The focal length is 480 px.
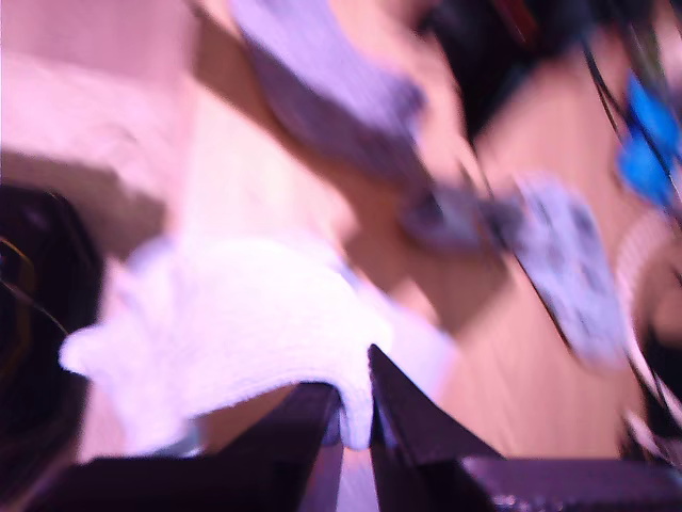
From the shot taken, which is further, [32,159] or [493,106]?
[32,159]

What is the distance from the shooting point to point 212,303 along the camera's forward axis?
220 mm

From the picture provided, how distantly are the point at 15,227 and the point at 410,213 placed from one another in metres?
0.780

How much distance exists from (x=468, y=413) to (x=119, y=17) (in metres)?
1.164

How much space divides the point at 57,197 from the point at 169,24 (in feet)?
1.718

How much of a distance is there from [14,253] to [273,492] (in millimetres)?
972

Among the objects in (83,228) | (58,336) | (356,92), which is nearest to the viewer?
(356,92)

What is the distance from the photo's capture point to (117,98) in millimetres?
1070

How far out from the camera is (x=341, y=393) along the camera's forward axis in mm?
107

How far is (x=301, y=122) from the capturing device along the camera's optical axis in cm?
37.0

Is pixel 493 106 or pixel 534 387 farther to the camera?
pixel 534 387

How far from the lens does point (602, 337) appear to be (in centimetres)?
44.1

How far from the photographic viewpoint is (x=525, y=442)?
0.407m

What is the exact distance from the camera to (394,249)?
394 millimetres

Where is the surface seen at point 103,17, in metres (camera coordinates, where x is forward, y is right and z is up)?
(1.094, -0.552, 0.545)

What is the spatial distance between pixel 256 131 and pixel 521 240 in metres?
0.235

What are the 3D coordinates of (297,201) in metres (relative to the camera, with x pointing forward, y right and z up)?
(0.369, -0.038, 0.044)

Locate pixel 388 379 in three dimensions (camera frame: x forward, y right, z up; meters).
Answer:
(0.107, 0.009, -0.027)

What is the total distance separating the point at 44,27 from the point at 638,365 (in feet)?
4.131

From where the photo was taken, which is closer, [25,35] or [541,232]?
[541,232]

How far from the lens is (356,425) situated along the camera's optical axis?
11.0 cm

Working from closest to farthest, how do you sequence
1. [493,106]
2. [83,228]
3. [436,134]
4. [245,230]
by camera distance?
[493,106] → [245,230] → [436,134] → [83,228]

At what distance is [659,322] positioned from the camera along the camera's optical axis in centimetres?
49.4
